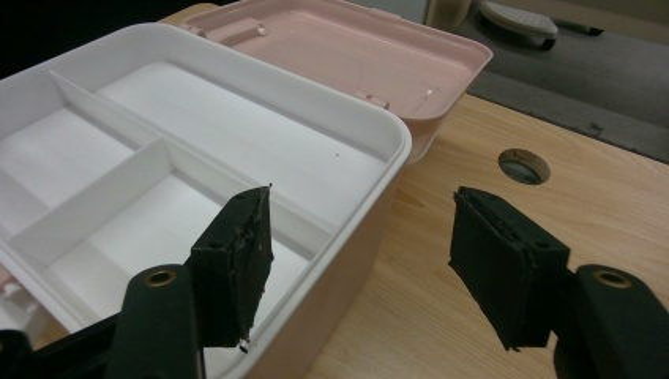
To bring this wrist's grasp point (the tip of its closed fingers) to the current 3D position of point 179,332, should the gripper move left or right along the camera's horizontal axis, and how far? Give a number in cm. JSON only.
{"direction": "left", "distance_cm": 3.2}

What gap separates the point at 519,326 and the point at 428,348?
0.179 meters

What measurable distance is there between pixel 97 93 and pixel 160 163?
9.9 centimetres

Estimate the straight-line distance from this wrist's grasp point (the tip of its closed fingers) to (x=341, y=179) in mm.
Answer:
73

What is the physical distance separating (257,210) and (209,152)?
12.8 cm

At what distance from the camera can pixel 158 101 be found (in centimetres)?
22.4

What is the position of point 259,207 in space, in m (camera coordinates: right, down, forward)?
(-0.018, 0.005, 0.084)

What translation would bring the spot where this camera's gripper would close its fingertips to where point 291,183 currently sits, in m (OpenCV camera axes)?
(-0.032, -0.009, 0.070)

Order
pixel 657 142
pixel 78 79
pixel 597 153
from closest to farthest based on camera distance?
pixel 78 79 < pixel 597 153 < pixel 657 142

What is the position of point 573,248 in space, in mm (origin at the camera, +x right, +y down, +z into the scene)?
(197, 49, 279)

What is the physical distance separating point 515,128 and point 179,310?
1.310 ft

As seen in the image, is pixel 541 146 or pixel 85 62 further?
pixel 541 146

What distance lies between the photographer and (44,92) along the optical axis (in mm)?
209

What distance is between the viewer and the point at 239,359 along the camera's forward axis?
0.289 feet

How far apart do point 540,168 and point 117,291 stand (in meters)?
0.366

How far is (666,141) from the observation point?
124.8 centimetres

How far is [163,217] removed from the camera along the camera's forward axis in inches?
6.68

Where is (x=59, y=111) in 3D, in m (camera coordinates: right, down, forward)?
(-0.175, -0.050, 0.217)

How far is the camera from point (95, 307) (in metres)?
0.138

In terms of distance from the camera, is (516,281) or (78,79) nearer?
(516,281)

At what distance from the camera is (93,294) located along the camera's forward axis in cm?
14.4

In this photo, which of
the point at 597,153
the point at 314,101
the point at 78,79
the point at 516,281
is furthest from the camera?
the point at 597,153

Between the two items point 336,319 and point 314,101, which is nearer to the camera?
point 314,101

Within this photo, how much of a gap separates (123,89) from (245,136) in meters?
0.102

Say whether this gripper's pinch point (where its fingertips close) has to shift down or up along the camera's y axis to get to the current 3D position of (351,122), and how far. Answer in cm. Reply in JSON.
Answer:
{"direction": "up", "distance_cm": 4.4}

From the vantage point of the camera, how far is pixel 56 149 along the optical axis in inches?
7.74

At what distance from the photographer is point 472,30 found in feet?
5.809
